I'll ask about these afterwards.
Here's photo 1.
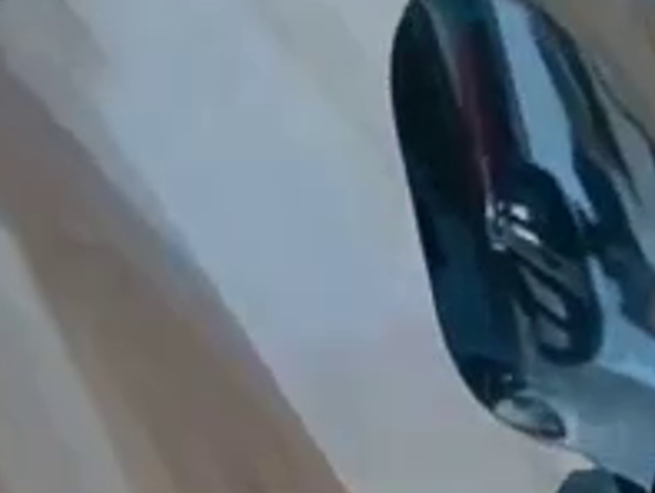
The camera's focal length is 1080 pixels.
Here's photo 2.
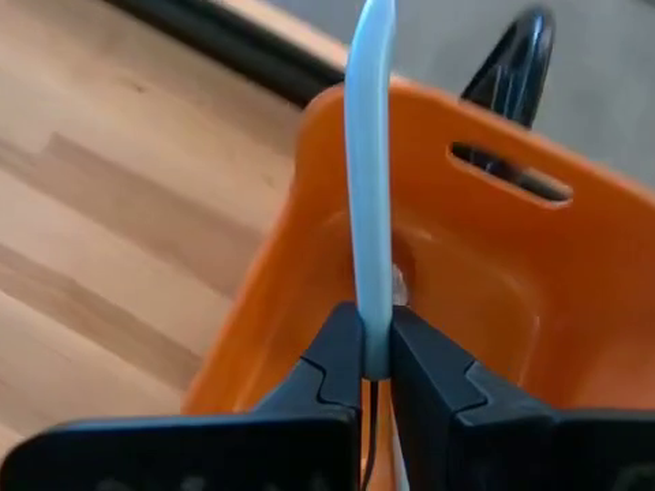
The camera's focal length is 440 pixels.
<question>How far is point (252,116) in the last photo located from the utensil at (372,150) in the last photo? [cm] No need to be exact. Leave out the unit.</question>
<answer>14</answer>
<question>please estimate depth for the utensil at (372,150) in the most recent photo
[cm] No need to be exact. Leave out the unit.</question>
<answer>9</answer>
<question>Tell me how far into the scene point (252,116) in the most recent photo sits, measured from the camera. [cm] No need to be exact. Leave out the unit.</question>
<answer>22</answer>
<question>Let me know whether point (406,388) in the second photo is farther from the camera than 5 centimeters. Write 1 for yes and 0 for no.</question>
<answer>1</answer>
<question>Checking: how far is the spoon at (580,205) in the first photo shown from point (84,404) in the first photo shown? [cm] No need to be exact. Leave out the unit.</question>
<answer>23</answer>
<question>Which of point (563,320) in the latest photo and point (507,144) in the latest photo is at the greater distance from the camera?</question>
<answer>point (563,320) in the latest photo</answer>
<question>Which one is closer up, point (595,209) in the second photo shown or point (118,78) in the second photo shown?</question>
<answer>point (595,209) in the second photo shown</answer>
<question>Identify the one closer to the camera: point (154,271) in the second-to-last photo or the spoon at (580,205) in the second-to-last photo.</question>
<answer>spoon at (580,205) in the second-to-last photo</answer>
